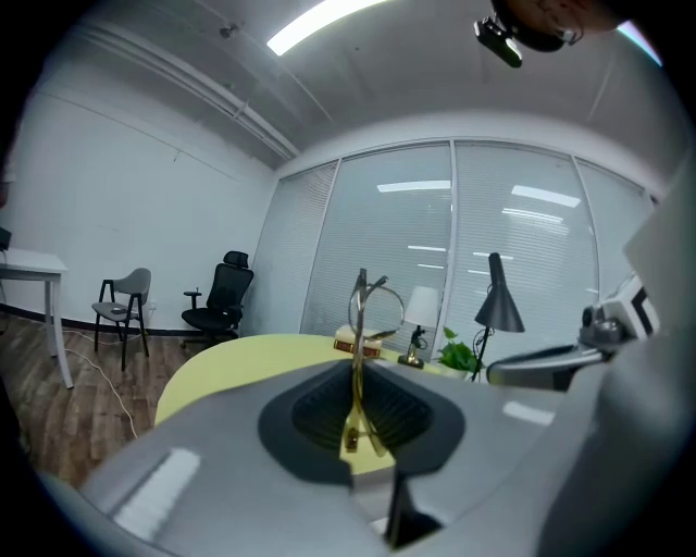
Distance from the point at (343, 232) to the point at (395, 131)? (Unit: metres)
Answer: 1.22 metres.
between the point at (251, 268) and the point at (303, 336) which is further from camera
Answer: The point at (251, 268).
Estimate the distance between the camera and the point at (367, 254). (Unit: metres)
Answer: 1.23 metres.
